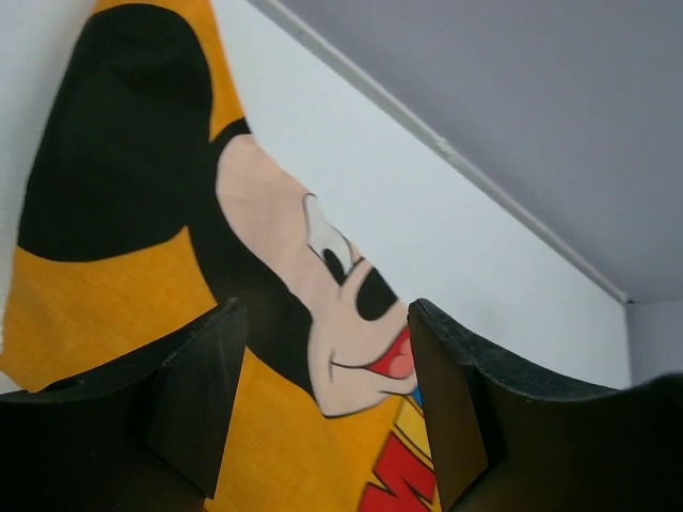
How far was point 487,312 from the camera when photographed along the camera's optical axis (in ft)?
1.528

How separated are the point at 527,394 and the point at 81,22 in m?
0.334

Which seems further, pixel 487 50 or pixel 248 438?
pixel 487 50

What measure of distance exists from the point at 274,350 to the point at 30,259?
153 millimetres

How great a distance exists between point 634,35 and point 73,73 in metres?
0.430

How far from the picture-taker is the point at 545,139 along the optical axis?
0.475m

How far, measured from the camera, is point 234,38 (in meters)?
0.340

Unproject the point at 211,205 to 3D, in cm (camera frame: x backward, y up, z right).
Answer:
(-29.0, 4.0, -9.2)

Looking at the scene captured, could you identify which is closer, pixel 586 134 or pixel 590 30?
pixel 590 30

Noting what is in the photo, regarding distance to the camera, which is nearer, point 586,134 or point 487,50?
point 487,50

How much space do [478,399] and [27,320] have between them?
0.234 meters

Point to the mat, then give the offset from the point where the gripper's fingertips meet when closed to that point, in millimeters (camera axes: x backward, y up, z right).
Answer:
(129, 289), offset (-98, 0, -122)

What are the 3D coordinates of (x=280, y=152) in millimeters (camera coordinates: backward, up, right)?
(-341, 90, -53)

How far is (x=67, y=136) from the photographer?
0.242 metres

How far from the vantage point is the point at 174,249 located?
268 millimetres

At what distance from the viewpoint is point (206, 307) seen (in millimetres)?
273

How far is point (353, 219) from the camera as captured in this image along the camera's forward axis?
373 mm

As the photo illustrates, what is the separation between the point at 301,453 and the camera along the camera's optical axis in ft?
0.930
